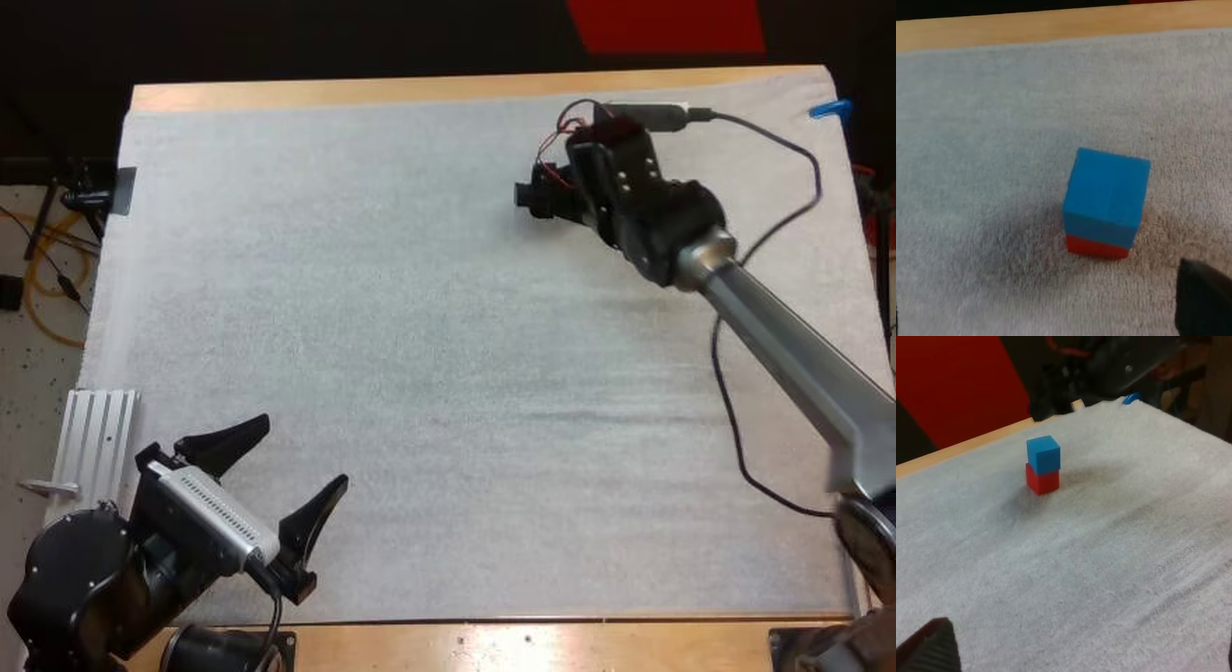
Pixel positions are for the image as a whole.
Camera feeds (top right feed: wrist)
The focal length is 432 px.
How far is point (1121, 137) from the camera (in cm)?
32.9
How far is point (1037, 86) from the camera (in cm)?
36.2
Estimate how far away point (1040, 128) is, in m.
0.34
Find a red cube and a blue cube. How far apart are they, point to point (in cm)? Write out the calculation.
Red cube: pixel (1097, 247), depth ≈ 27.0 cm
Blue cube: pixel (1107, 190), depth ≈ 23.0 cm
Gap across the image ≈ 3.7 cm
Depth gap = 27.0 - 23.0 = 4.0 cm
Distance = √(gap across the image² + depth gap²) = √(3.7² + 4.0²) = 5.4 cm
